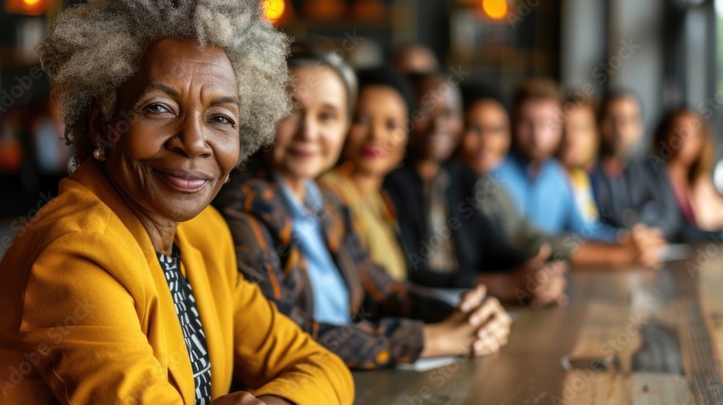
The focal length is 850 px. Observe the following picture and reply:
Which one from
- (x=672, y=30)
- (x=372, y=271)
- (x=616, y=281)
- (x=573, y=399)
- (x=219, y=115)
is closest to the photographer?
(x=219, y=115)

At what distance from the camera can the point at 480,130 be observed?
125 inches

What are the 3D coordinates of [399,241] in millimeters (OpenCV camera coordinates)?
(112, 115, 2508)

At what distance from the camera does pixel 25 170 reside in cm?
684

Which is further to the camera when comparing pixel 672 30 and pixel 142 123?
pixel 672 30

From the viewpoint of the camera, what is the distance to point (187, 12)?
41.8 inches

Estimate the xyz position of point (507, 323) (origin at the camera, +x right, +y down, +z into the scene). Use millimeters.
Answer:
(312, 259, 1819)

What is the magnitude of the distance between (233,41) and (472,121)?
85.5 inches

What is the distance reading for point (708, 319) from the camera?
202 centimetres

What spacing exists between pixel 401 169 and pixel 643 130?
173 inches

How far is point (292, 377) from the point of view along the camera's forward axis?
125cm

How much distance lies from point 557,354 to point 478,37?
253 inches

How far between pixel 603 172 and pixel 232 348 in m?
3.05

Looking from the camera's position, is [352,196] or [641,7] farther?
[641,7]

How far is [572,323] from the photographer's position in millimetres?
2021

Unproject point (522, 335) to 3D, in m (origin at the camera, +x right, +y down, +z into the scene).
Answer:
(0.36, 0.30, 1.89)

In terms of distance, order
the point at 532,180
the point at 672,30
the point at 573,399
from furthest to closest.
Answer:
the point at 672,30, the point at 532,180, the point at 573,399

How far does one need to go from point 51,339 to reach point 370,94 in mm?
1549

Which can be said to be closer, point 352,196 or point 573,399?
point 573,399

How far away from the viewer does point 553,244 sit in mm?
2876

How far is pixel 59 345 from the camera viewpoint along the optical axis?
2.98ft

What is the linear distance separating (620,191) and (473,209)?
139 centimetres

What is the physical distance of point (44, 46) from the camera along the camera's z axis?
111 cm
